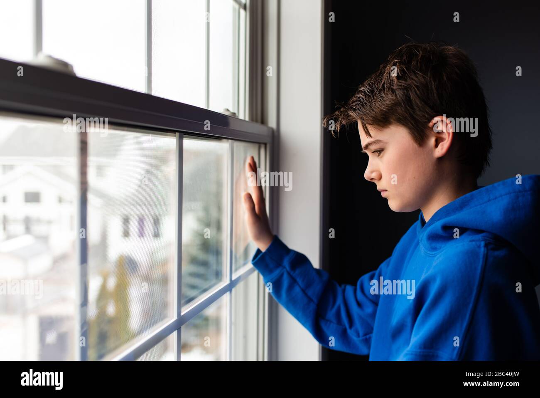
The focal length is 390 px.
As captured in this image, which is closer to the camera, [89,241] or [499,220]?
[89,241]

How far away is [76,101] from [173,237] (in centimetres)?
30

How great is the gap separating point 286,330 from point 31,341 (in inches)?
32.4

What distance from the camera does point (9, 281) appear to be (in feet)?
1.30

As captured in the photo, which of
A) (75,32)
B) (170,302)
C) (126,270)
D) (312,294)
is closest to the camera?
(75,32)

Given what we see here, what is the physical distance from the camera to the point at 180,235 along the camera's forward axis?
0.65m

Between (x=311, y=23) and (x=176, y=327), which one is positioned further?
(x=311, y=23)

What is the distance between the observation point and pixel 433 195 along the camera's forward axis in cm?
74

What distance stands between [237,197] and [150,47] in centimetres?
42

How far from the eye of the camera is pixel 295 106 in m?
1.07

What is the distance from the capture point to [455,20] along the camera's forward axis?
1.25 meters

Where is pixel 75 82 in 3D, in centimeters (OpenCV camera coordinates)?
(-20, -12, 39)

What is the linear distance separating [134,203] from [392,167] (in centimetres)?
48

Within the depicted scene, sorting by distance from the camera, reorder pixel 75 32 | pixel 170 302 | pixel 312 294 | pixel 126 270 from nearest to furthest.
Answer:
pixel 75 32 → pixel 126 270 → pixel 170 302 → pixel 312 294

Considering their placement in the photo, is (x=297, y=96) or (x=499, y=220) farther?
(x=297, y=96)

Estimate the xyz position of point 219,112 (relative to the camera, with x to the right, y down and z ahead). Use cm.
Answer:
(-10, -18, 79)

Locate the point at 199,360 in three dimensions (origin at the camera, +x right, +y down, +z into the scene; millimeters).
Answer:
(-139, 317, 755)

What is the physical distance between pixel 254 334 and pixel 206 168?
0.55 meters

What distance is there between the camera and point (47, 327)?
0.43 metres

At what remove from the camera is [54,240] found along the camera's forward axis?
43cm

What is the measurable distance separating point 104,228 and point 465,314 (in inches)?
20.0

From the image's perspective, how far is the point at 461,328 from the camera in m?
0.55

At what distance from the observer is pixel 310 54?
1.05 meters
